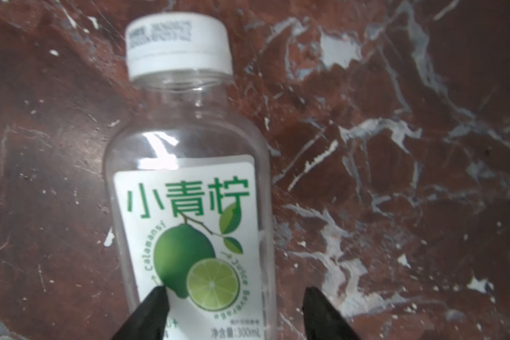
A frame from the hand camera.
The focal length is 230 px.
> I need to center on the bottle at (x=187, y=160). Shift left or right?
left
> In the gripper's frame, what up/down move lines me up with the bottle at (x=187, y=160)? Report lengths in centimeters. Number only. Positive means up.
5.3
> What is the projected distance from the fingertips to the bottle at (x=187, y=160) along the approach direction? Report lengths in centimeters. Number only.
1.1
